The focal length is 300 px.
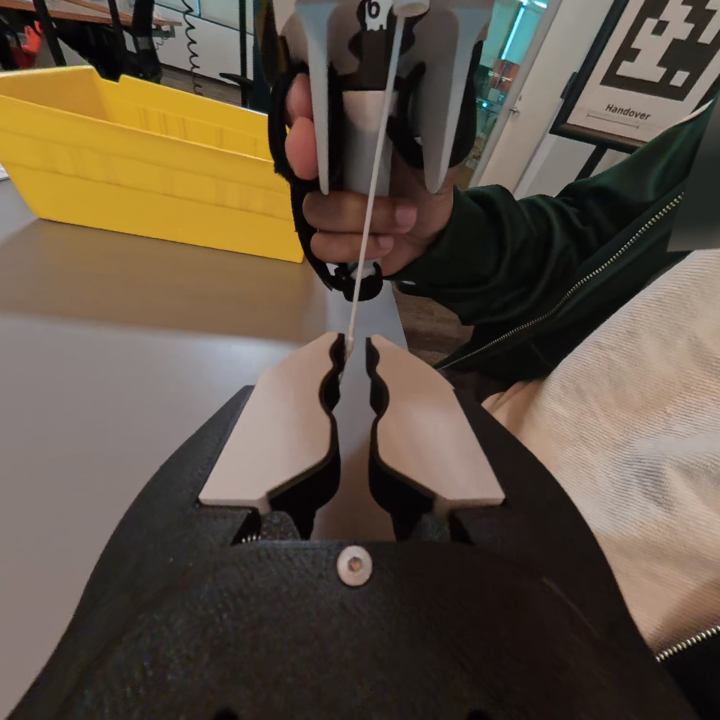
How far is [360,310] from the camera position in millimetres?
320

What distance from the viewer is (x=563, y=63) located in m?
2.531

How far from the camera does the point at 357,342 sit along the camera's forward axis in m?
0.282

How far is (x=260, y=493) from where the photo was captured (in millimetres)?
65

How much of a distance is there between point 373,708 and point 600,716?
2.7 cm

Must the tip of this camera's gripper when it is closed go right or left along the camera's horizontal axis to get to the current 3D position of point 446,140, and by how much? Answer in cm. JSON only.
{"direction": "right", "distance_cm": 3.1}

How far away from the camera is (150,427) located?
184mm

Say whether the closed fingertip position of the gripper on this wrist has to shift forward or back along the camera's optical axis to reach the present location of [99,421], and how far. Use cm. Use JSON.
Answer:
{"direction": "forward", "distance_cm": 3.5}

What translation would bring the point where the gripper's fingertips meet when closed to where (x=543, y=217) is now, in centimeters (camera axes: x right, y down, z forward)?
(17.2, -12.3, 13.7)

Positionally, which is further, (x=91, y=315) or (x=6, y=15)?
(x=6, y=15)

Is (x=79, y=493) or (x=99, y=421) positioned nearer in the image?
(x=79, y=493)

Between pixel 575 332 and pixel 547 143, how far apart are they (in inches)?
122.08

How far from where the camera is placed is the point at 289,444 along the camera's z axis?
0.249 feet

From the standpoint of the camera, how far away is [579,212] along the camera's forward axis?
0.295 m

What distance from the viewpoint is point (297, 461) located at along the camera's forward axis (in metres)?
0.072

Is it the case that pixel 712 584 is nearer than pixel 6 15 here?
Yes

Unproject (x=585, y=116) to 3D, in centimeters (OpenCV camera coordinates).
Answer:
(48.4, -52.1, 64.7)

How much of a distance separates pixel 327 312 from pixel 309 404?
0.224 m

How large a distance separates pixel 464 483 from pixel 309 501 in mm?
36

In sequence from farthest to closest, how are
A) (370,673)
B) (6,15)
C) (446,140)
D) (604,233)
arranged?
(6,15)
(604,233)
(446,140)
(370,673)

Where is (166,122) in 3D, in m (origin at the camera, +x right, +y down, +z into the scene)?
(-0.257, -0.315, 0.401)

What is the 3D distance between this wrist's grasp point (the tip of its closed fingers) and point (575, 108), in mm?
866

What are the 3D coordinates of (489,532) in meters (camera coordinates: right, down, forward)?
(0.025, 0.033, 0.058)

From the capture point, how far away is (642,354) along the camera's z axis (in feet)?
0.690

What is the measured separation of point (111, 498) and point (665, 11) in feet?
3.390

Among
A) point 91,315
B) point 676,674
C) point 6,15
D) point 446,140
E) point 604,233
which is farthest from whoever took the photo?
point 6,15

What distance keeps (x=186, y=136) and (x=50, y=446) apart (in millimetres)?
437
